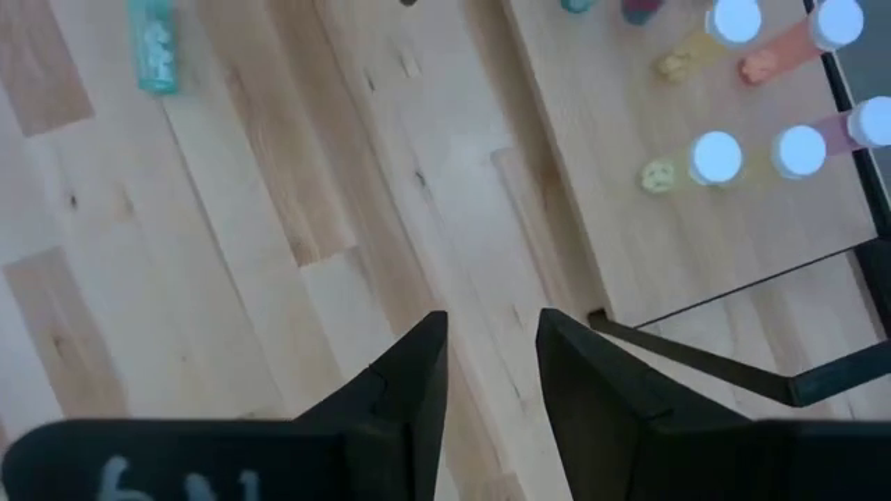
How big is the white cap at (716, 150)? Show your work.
Actual size ≈ 2.8 cm
Endpoints: (716, 131), (716, 184)
Size in pixels = 184 − 131 = 53 px
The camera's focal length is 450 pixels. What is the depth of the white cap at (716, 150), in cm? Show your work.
Distance = focal length × actual size / size in pixels = 450 × 2.8 / 53 = 23.8 cm
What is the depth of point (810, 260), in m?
0.299
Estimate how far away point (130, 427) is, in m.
0.035
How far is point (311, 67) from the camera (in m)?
0.317
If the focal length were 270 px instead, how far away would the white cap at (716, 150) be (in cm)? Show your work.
Distance = focal length × actual size / size in pixels = 270 × 2.8 / 53 = 14.3 cm
